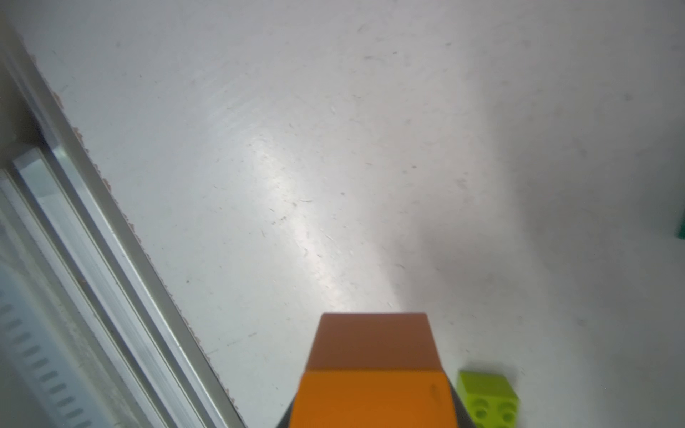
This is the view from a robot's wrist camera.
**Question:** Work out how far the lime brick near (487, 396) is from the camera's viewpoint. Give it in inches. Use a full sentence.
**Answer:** The distance from the camera to the lime brick near (487, 396) is 5.6 in.

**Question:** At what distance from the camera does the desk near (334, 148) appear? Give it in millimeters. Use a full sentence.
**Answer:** The desk near (334, 148) sits 141 mm from the camera.

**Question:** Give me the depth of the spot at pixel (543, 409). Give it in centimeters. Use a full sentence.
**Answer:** The distance between the lens and the spot at pixel (543, 409) is 15.8 cm.

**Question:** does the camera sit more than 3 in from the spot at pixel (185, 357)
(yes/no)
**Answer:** yes

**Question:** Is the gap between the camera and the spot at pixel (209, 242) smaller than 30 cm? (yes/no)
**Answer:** yes

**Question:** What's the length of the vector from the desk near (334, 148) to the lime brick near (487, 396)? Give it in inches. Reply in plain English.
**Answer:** Straight-line distance, the desk near (334, 148) to the lime brick near (487, 396): 6.5 in.

